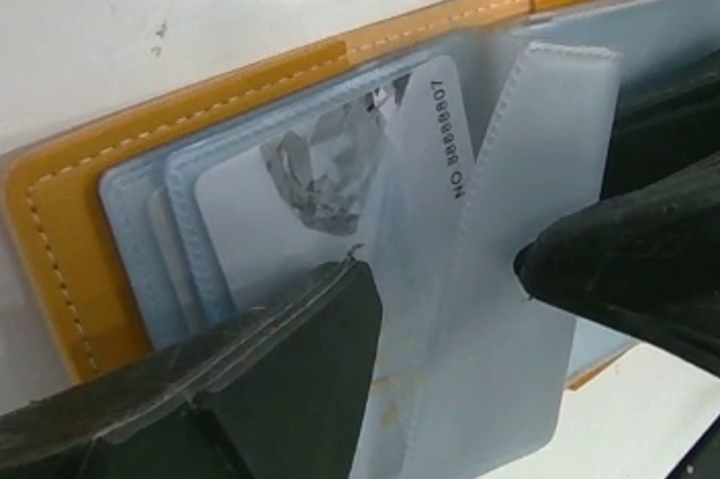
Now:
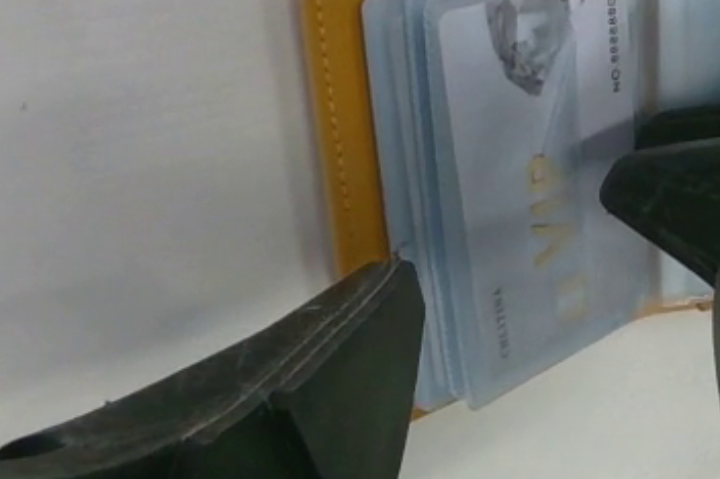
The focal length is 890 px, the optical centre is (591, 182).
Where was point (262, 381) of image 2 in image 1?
on the gripper
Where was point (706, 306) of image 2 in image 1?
[586, 366]
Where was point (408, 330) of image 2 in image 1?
on the gripper
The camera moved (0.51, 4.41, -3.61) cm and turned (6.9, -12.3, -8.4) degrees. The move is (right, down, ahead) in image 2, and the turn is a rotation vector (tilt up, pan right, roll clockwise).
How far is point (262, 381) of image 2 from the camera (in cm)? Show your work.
Same point in image 1: it moves with the camera, so can't triangulate
Depth by eye ≈ 9.1 cm
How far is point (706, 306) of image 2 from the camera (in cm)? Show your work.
Same point in image 1: (586, 366)
Lens distortion: small
With the camera's turn undone = (586, 366) rotated by (-6.9, 12.3, 8.4) degrees = (746, 498)
Disparity in y = 498 − 306 = 192 px
Pixels from centre = 498 − 182 = 316 px
Depth = (focal length × move down − pixels from centre × move ahead) ÷ disparity = (890 × 4.41 − 316 × (-3.61)) ÷ 192 = (3924.9 − (-1140.76)) ÷ 192 = 5065.66 ÷ 192 = 26.4 cm
